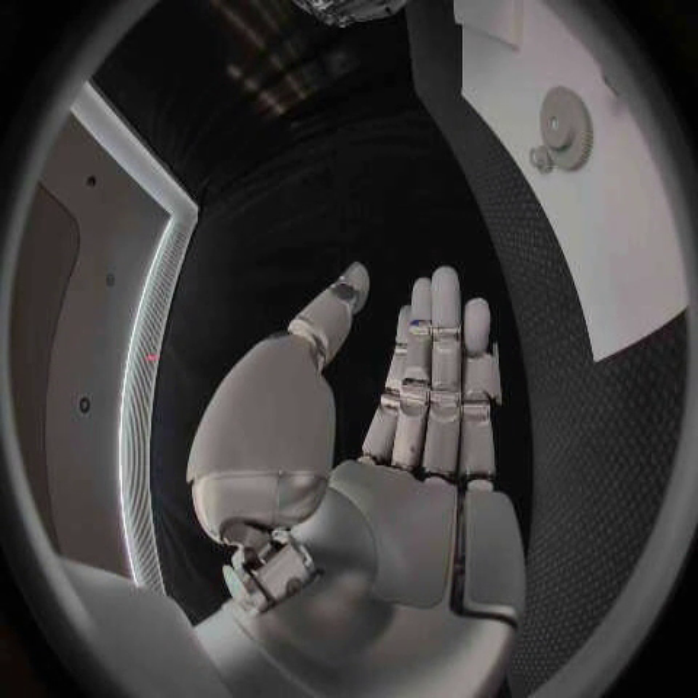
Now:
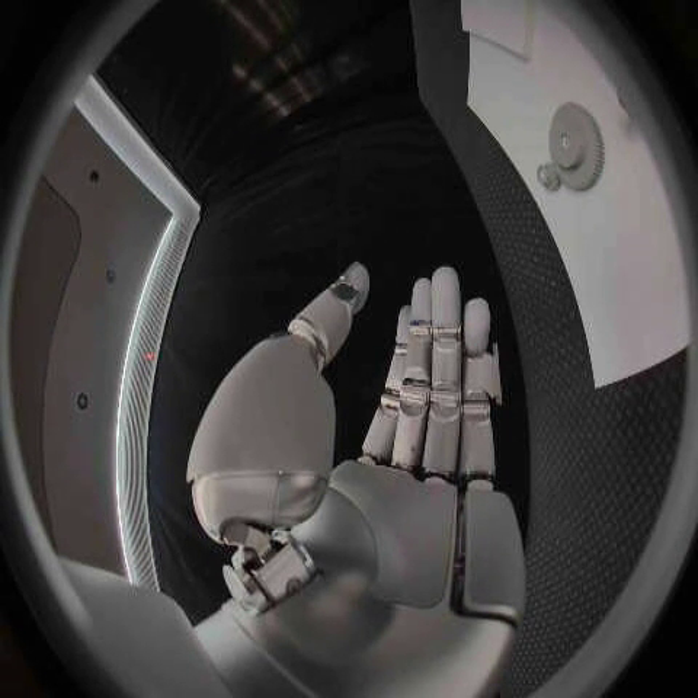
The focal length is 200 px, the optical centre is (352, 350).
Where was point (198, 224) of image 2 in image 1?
[196, 224]
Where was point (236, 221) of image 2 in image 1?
[234, 221]
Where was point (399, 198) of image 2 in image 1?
[396, 192]
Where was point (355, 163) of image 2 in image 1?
[352, 159]
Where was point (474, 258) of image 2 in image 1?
[473, 249]
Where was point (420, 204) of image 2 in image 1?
[418, 197]
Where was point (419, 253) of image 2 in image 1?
[417, 246]
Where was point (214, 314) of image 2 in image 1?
[214, 314]
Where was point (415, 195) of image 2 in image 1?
[412, 188]
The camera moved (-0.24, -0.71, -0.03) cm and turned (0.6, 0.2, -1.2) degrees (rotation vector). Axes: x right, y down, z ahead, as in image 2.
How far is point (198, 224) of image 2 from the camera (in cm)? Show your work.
In image 1: (196, 224)
Lens distortion: too large to triangulate
Depth ~ 108.9 cm
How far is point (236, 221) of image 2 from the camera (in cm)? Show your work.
In image 1: (234, 221)
Lens distortion: too large to triangulate
Depth ~ 88.3 cm
